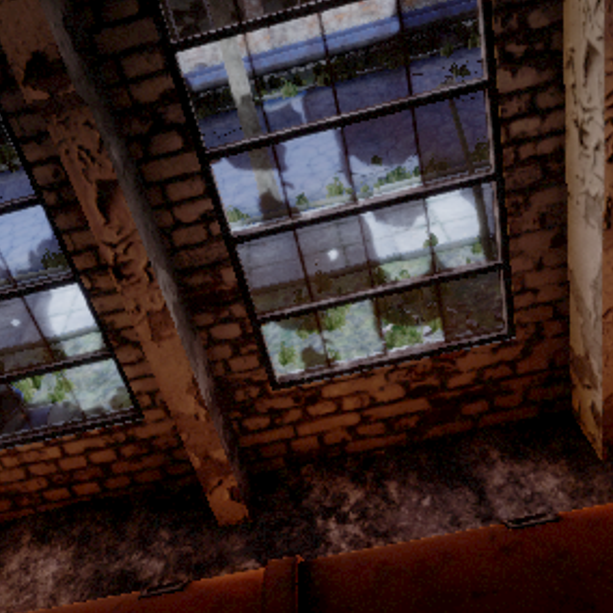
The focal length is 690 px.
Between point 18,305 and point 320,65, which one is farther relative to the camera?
point 320,65

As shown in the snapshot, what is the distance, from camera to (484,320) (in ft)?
37.6

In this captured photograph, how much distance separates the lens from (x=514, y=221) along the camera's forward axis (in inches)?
290

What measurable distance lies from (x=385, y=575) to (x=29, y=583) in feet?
16.9

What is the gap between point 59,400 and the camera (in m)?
12.0

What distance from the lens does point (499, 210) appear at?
288 inches

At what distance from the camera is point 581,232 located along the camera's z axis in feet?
23.4

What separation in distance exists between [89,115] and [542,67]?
412 cm

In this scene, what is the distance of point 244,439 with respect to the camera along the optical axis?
8731 millimetres

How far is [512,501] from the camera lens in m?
8.09

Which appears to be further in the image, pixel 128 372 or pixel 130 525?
pixel 130 525

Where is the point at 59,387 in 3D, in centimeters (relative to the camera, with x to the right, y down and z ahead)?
(-450, 145, 1218)

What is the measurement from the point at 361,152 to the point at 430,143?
1.75m

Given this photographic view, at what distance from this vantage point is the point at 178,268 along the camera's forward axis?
23.9 ft

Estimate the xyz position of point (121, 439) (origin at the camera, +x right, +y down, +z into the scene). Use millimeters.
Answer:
(-2341, 1656, 8551)

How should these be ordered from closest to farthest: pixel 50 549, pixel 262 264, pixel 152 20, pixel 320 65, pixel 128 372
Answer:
pixel 152 20, pixel 128 372, pixel 50 549, pixel 262 264, pixel 320 65

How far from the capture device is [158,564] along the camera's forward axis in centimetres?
812

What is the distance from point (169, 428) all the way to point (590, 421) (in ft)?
16.3

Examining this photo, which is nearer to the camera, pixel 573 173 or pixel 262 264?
pixel 573 173

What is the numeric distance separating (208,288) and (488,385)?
3.63m

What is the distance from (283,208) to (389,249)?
355 centimetres

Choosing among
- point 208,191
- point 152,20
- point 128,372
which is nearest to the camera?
point 152,20

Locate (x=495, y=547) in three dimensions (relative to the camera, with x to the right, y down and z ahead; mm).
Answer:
(1362, 1762, 5298)
